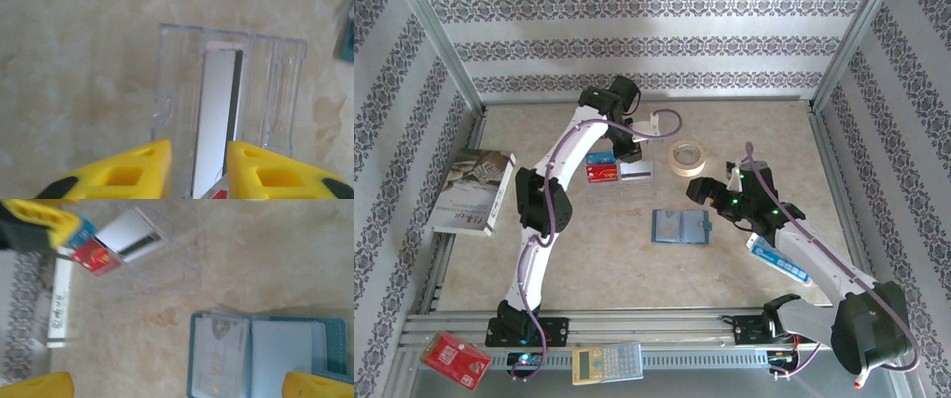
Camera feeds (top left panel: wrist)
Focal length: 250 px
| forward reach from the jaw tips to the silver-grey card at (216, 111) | 5.0 centimeters |
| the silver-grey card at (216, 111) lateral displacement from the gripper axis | right by 1.0 centimeters |
